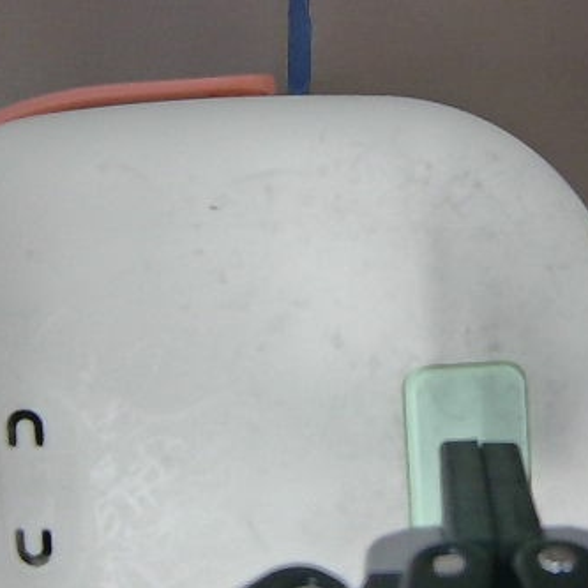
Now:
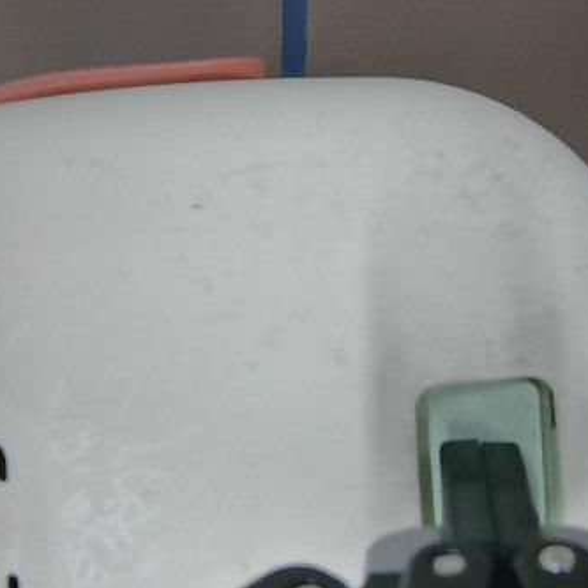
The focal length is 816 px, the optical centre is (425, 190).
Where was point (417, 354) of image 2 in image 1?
[406, 338]
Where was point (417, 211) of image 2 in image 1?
[405, 213]
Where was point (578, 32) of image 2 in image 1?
[565, 47]
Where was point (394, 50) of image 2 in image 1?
[393, 66]
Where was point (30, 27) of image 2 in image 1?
[53, 48]
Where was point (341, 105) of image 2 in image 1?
[338, 121]
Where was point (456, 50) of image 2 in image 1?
[451, 65]
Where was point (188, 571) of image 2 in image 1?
[207, 531]
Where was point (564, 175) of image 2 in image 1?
[535, 181]
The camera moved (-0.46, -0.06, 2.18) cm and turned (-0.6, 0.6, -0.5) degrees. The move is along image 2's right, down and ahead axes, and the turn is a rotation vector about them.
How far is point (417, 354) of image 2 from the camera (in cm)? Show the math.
Same point in image 1: (406, 338)
Lens distortion: small
With the camera's turn undone = (406, 338) rotated by (0.6, -0.6, 0.5) degrees = (396, 329)
Parallax in y = 329 − 354 = -25 px
Pixels from centre = 329 − 190 = 139 px
Depth = (focal length × move down − pixels from centre × move ahead) / parallax = (816 × (-0.06) − 139 × 2.18) / (-25) = (-48.96 − 303.02) / (-25) = -351.98 / (-25) = 14.1 cm
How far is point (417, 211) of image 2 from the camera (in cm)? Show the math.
Same point in image 1: (405, 213)
Lens distortion: small
With the camera's turn undone = (405, 213) rotated by (0.6, -0.6, 0.5) degrees = (396, 204)
Parallax in x = 396 − 417 = -21 px
Pixels from centre = 396 − 425 = -29 px
Depth = (focal length × move right − pixels from centre × move ahead) / parallax = (816 × (-0.46) − (-29) × 2.18) / (-21) = (-375.36 − (-63.22)) / (-21) = -312.14 / (-21) = 14.9 cm
